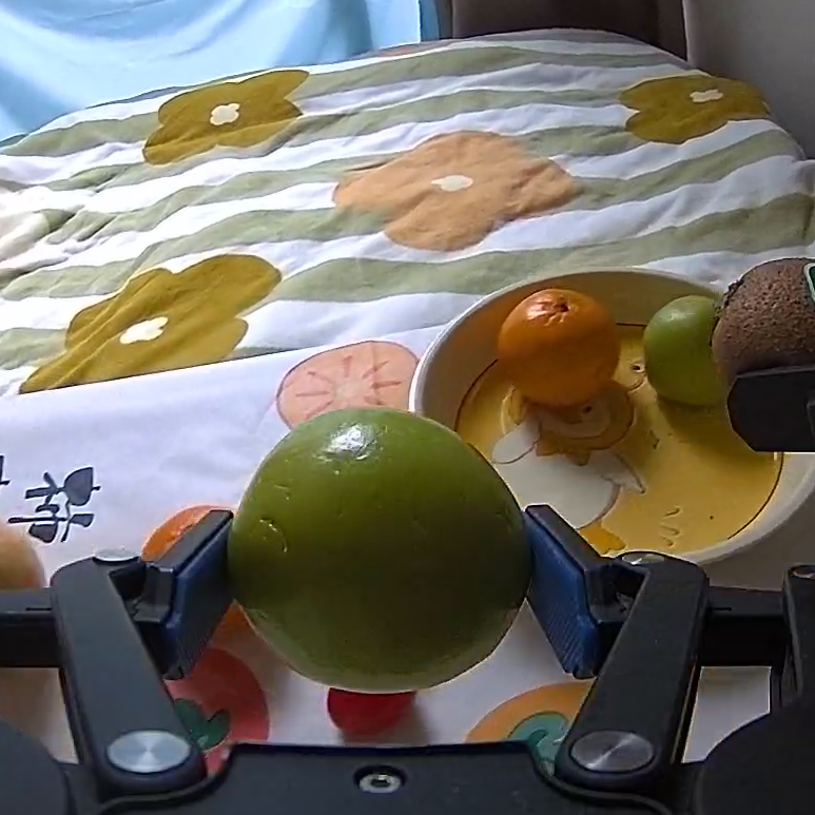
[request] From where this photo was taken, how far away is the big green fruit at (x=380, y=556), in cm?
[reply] 12.1cm.
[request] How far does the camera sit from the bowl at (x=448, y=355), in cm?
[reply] 39.8cm.
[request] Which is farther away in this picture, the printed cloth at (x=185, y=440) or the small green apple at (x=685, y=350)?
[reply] The printed cloth.
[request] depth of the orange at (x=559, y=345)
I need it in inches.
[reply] 14.3in.
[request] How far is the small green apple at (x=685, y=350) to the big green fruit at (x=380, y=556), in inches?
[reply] 11.0in.
